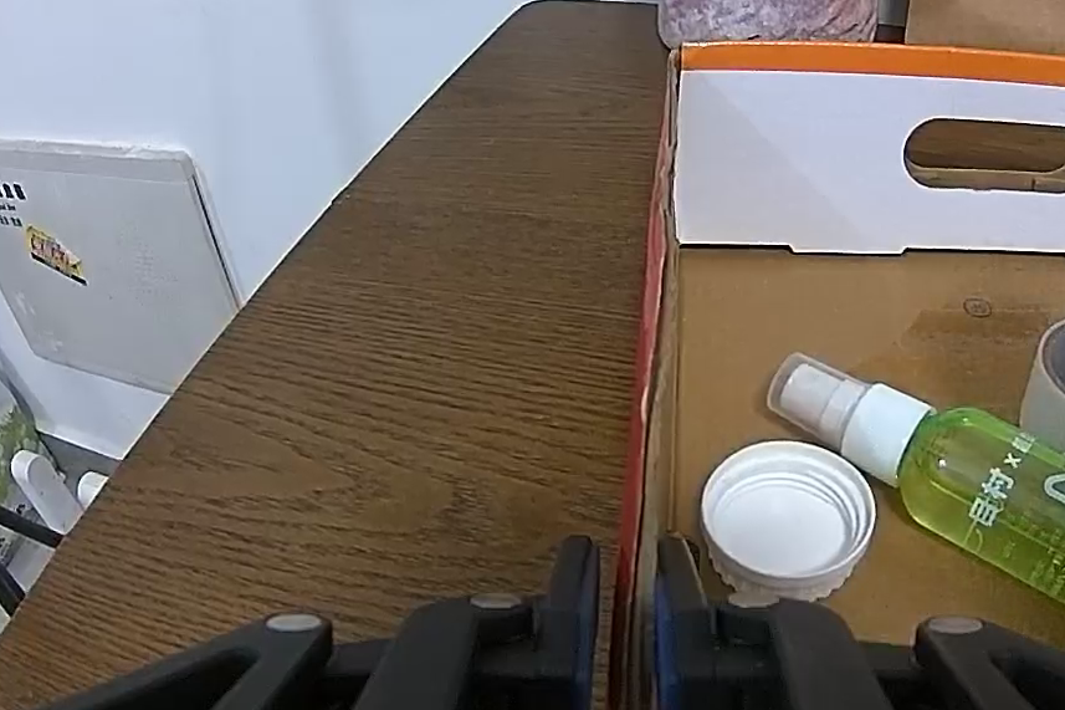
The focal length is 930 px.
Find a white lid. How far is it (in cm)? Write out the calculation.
Position in the image: (787, 520)
Edges: (701, 526), (877, 515)
Size in pixels = √((877 - 701)² + (526 - 515)²) = 176 px
Physical size ≈ 4.2 cm
Depth = focal length × physical size / size in pixels = 930 × 4.2 / 176 = 22.2 cm
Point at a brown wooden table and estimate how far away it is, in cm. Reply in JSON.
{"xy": [408, 306], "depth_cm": 31.1}
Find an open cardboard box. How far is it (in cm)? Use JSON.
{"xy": [930, 269], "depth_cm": 30.9}
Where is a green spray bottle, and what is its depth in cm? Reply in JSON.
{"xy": [1042, 507], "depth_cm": 19.7}
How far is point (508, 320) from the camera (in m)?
0.304
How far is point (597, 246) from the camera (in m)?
0.332
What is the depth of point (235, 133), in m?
0.703
